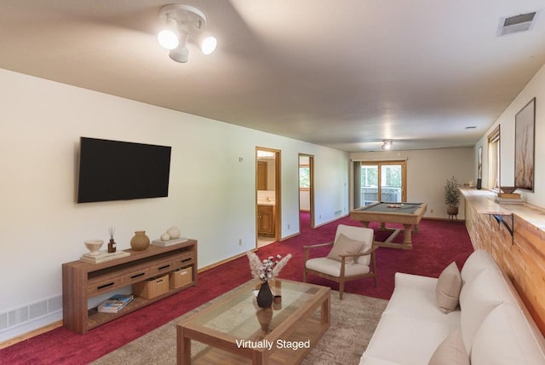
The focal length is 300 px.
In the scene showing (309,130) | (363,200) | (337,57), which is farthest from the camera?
(363,200)

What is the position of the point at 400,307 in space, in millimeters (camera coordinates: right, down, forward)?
(1030, 1003, 2391)

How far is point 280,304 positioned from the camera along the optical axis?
262 centimetres

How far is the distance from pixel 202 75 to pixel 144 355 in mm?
2457

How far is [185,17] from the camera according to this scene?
1688mm

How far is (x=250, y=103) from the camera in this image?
3740 mm

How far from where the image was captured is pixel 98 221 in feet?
11.0

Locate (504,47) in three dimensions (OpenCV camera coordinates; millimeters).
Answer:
(1650, -960, 2115)

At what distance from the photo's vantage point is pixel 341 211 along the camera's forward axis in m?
10.5

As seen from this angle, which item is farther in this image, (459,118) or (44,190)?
(459,118)

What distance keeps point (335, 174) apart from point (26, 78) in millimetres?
8497

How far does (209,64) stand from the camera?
2451 mm

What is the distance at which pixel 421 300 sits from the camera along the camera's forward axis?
8.23 ft

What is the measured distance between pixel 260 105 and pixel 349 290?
265 cm

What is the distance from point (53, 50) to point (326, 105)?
281 cm

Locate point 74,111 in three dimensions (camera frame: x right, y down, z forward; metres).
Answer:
(-2.07, -0.74, 3.11)

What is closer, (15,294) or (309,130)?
(15,294)

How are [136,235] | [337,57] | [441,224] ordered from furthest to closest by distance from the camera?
[441,224] → [136,235] → [337,57]

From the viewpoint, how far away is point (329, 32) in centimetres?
189

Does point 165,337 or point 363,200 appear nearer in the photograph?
point 165,337

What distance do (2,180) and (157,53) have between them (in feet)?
5.99

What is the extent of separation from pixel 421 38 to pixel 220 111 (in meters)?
2.82

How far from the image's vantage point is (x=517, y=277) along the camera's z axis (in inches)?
87.7
